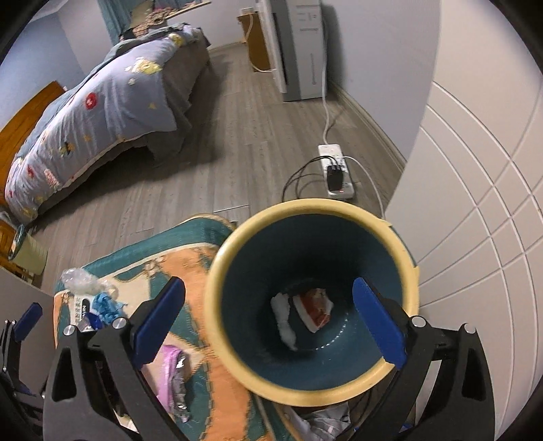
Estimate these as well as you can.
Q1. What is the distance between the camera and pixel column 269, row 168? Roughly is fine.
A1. 70 cm

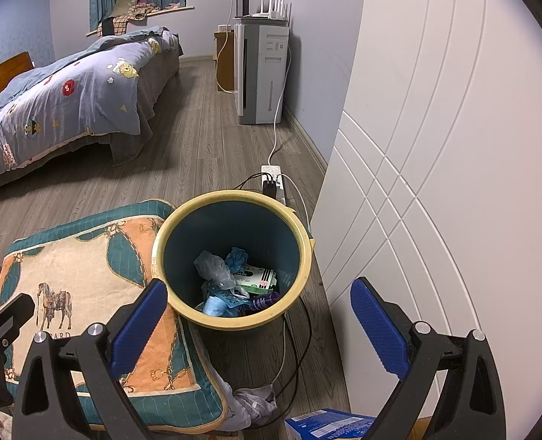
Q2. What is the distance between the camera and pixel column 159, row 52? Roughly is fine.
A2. 104 cm

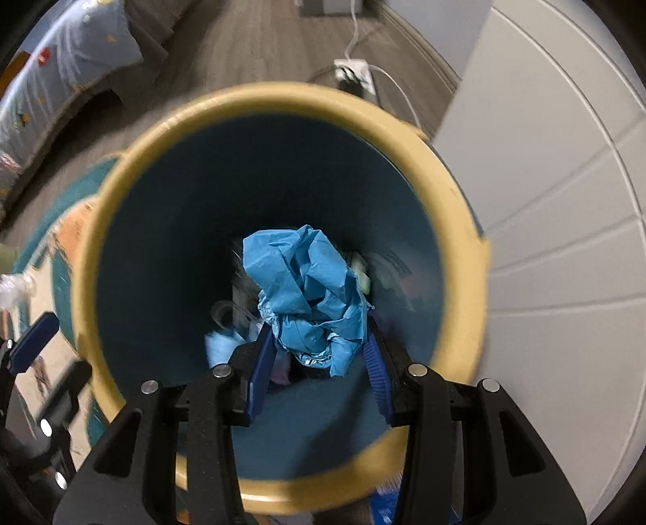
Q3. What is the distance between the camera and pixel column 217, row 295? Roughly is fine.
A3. 28 cm

